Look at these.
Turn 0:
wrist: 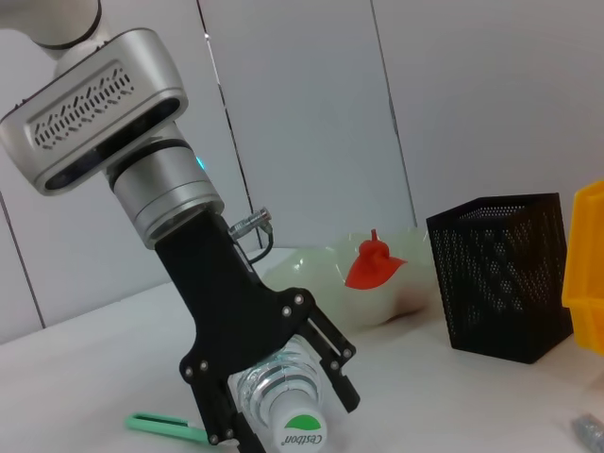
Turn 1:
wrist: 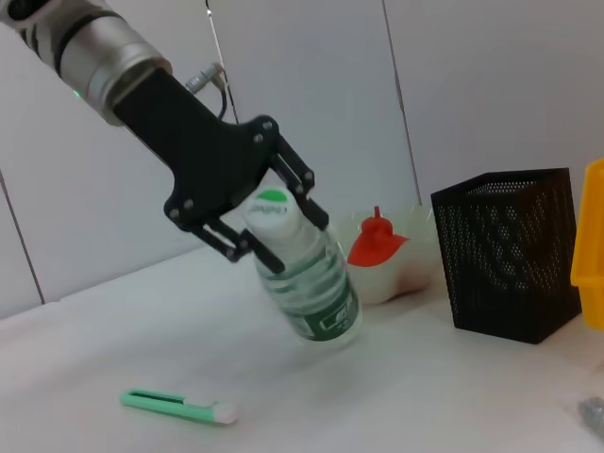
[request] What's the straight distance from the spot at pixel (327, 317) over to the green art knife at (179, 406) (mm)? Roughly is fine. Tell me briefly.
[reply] The distance is about 121 mm.
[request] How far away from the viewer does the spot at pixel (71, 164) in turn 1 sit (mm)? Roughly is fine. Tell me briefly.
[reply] 881 mm or so.
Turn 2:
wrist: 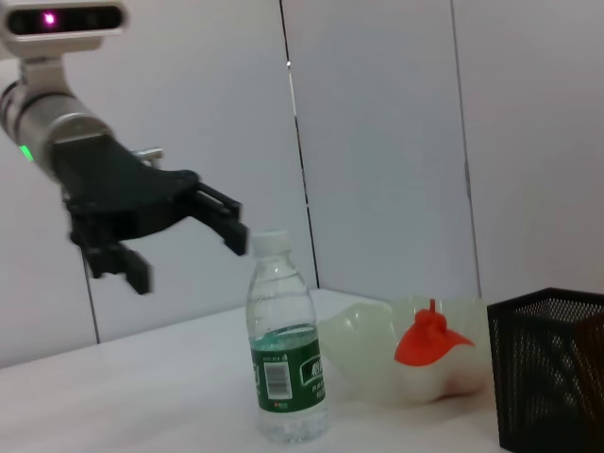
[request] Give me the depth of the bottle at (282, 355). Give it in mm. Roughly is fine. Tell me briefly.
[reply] Its depth is about 467 mm.
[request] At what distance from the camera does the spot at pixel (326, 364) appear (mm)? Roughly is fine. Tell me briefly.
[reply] About 660 mm from the camera.
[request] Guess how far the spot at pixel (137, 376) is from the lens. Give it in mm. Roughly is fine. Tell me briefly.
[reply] Around 704 mm.
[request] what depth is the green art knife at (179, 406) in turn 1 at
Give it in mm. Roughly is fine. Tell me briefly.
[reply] Roughly 406 mm.
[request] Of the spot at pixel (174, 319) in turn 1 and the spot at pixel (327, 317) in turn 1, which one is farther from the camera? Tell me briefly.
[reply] The spot at pixel (174, 319) in turn 1 is farther.
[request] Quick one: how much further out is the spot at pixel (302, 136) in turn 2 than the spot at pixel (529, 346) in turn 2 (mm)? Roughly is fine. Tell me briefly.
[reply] The gap is 659 mm.
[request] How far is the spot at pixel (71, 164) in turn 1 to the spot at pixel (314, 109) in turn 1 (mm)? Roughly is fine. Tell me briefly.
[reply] Looks like 382 mm.
